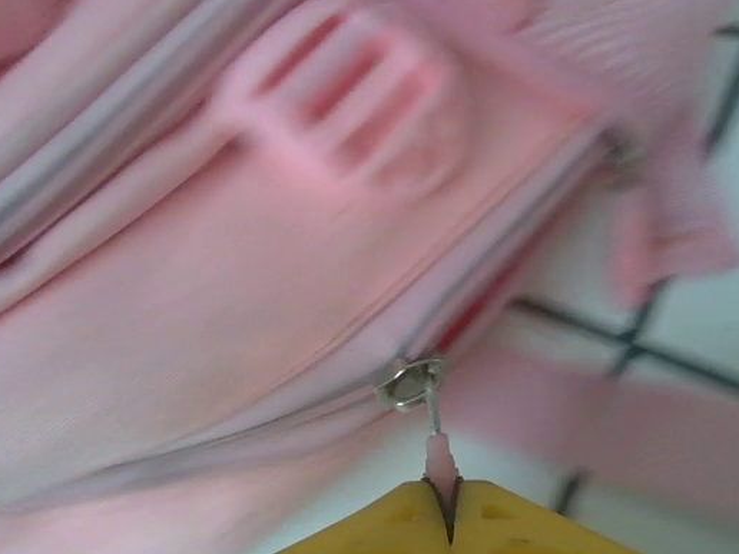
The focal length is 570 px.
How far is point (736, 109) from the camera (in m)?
0.15
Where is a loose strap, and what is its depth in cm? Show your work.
Position in the image: (699, 440)
Edge pixels: (667, 499), (704, 387)
Apparent size = √((704 - 667)² + (499 - 387)²) = 118 px
True size ≈ 2.7 cm
Distance from the camera = focal length × true size / apparent size = 570 × 2.7 / 118 = 13.0 cm
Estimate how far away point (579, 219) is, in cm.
15.2
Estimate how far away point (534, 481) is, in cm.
13.2
